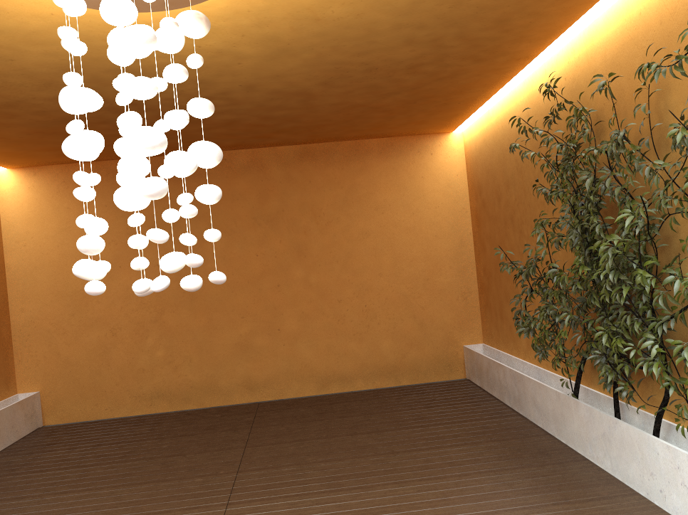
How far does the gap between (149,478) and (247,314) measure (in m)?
2.80

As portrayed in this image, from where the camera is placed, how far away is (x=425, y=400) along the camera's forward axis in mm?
6628

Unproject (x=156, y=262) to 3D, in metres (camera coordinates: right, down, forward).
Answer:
(-2.20, 0.05, 7.43)

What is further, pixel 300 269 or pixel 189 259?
pixel 300 269

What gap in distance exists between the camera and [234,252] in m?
7.49

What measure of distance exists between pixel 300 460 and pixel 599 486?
2.23 m

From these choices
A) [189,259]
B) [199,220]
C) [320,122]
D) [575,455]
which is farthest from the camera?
[199,220]

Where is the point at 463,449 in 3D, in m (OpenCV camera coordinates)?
(0.92, 1.49, 4.86)

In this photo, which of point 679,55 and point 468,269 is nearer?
point 679,55

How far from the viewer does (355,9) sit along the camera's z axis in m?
3.68

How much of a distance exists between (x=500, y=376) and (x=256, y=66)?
378 centimetres

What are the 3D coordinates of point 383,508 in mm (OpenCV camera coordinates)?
(243, 1545, 3863)

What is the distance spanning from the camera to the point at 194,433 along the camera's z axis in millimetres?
6210

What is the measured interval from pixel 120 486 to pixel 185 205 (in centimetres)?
308

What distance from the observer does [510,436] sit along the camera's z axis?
5.09 meters

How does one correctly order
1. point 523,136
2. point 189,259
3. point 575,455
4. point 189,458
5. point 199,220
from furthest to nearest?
point 199,220 → point 523,136 → point 189,458 → point 575,455 → point 189,259

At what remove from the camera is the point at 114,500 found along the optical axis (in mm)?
4502

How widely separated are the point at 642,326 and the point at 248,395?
4.91 metres

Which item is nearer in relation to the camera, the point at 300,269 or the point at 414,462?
the point at 414,462

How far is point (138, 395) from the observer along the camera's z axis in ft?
24.3

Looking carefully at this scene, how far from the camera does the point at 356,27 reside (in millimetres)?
3960

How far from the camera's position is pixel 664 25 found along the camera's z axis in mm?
3468

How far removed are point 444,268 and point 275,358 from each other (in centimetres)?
230
